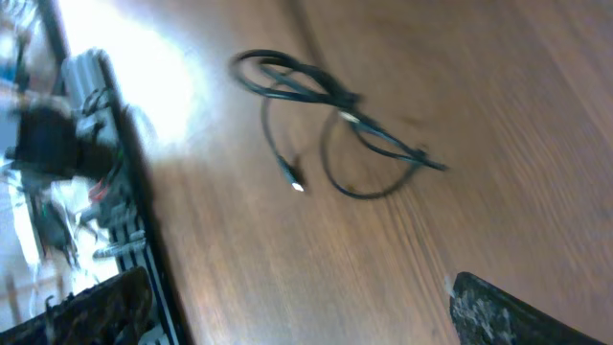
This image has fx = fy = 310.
[request] Is the small plug near [292, 175] less than 20 cm from where the fingers end? Answer yes or no.
[reply] no
